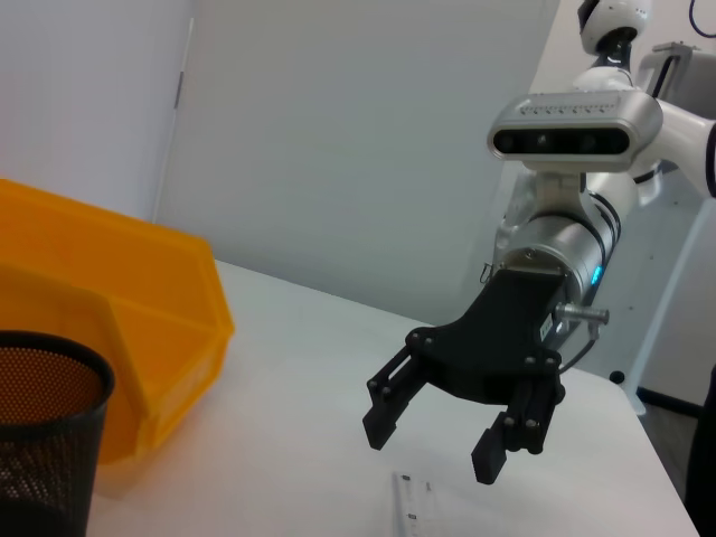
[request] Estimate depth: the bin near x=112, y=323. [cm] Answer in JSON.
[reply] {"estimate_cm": 36.0}
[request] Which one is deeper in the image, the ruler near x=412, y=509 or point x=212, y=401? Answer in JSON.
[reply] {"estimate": "point x=212, y=401"}
